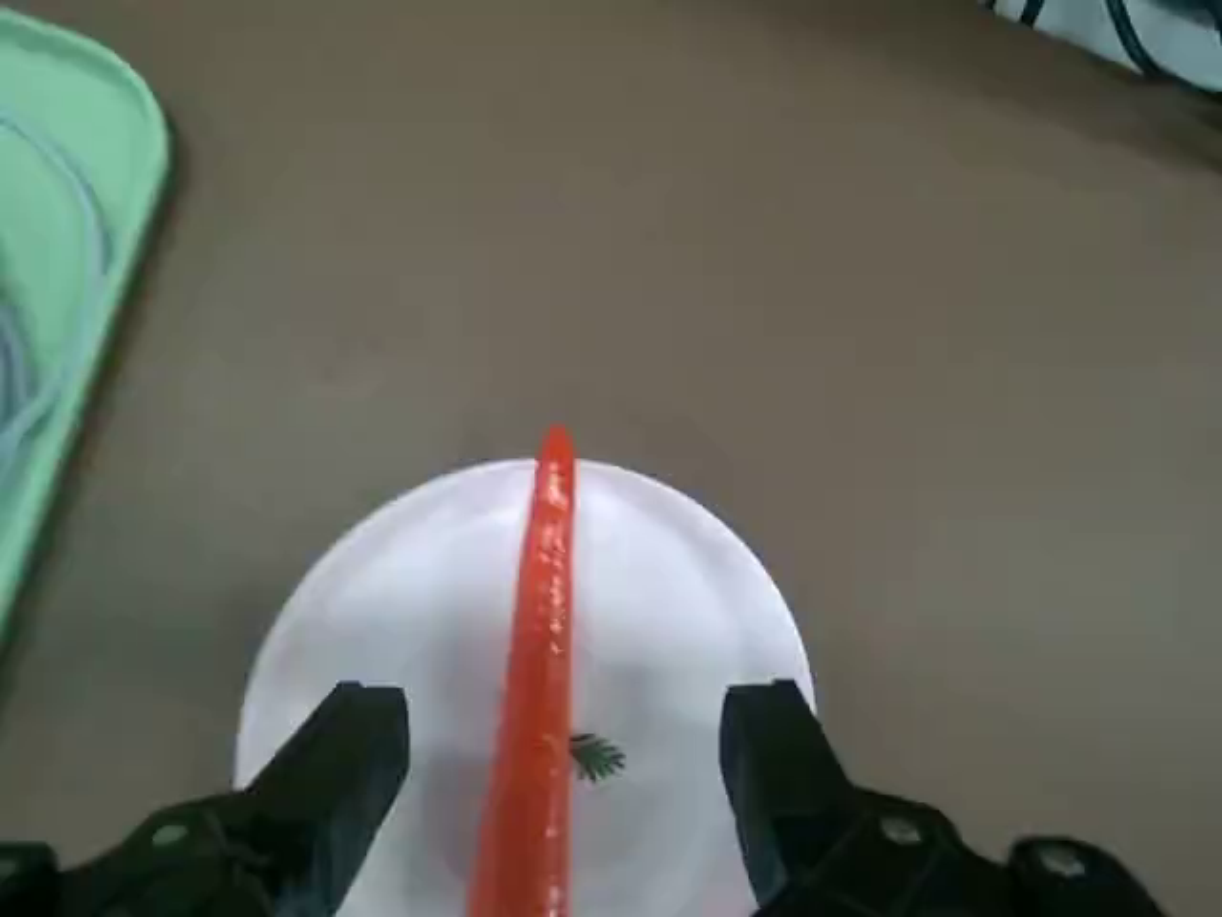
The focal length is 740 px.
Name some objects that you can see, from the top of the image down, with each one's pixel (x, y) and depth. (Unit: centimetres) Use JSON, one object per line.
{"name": "black cable", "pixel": [1129, 42], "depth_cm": 31.4}
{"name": "green tray", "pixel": [65, 86], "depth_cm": 23.8}
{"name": "grey cable", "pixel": [27, 394], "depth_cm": 22.3}
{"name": "white plate", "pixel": [673, 610], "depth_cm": 25.7}
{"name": "orange carrot", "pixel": [522, 868], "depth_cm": 22.3}

